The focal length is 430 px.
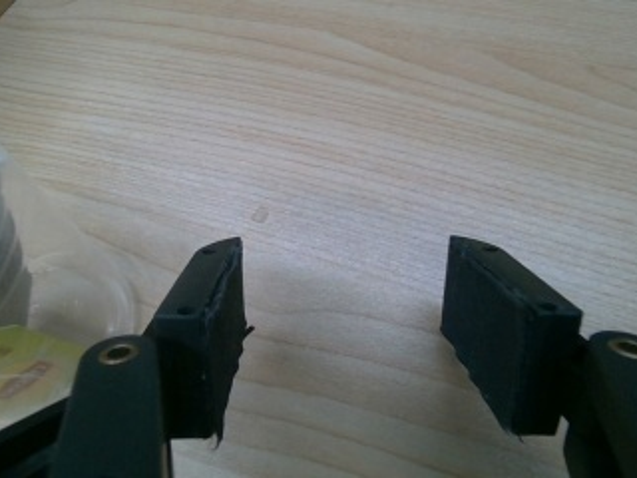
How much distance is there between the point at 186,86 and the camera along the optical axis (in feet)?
0.544

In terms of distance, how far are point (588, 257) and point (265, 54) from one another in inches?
5.20

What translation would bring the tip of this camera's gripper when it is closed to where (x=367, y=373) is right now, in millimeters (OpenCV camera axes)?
(6, 28, -1)

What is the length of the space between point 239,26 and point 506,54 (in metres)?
0.105

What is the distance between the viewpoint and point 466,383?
0.356 ft

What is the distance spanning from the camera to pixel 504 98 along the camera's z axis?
148 mm

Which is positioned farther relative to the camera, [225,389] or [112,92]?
[112,92]

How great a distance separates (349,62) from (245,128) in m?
0.047

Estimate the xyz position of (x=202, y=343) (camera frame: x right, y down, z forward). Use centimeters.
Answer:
(-1.8, 1.6, 6.7)

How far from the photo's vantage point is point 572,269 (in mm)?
119

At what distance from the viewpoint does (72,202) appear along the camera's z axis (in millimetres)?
146

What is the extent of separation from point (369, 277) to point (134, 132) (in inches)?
4.03

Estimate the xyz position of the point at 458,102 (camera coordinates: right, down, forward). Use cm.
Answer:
(4.8, -4.7, 14.9)

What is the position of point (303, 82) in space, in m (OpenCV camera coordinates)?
(-0.006, -0.058, 0.161)

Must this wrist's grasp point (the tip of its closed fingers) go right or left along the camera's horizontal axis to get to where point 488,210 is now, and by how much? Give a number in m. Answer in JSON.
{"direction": "right", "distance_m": 0.044}

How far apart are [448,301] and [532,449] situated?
38mm

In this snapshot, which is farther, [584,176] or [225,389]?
[584,176]

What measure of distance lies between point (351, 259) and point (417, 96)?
0.066 m

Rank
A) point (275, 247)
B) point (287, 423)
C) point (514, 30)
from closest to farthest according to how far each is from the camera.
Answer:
point (287, 423)
point (275, 247)
point (514, 30)

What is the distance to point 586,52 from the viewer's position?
0.503 feet

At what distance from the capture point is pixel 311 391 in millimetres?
111

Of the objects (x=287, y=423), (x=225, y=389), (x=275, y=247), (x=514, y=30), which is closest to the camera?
(x=225, y=389)

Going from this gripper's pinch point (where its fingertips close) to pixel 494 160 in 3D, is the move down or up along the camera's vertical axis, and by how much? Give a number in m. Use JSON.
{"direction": "up", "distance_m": 0.031}

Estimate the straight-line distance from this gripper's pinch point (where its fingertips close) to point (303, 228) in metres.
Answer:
0.025

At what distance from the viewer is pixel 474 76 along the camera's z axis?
0.154 m

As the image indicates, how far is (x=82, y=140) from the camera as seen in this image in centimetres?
15.9

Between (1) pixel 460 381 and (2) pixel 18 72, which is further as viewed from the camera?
(2) pixel 18 72
